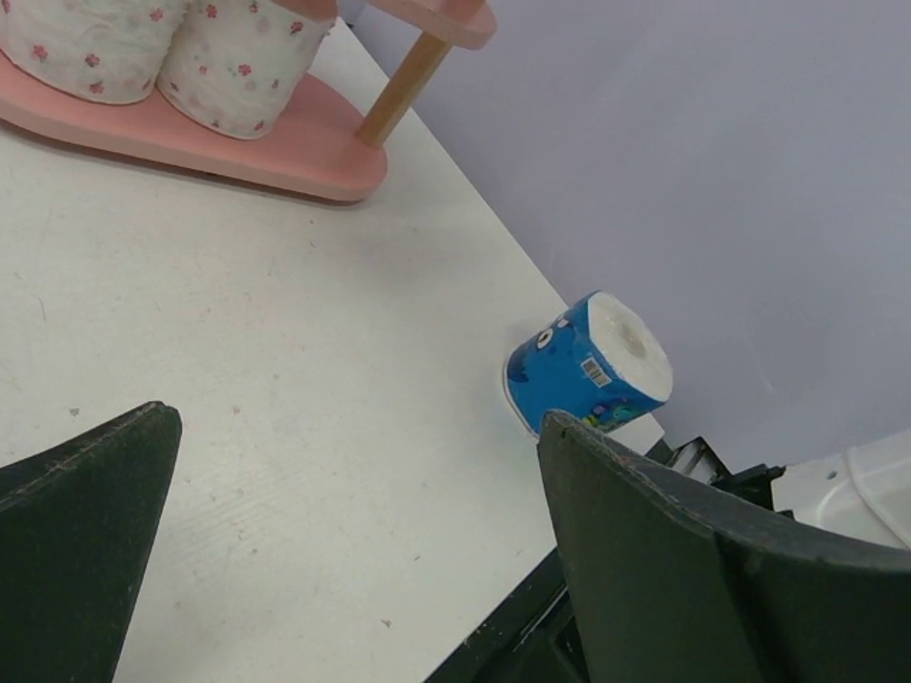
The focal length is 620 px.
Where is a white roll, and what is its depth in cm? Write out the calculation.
Location: (88, 43)
Opposite edges: (3, 51), (165, 51)
Apparent size = 165 - 3 = 162 px
Actual size: about 10.2 cm
Distance from the camera = focal length * actual size / apparent size = 620 * 10.2 / 162 = 39.0 cm
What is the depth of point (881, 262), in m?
0.586
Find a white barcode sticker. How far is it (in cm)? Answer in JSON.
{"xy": [591, 366], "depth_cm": 49.1}
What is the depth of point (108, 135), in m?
0.424
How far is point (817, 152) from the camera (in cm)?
59.9
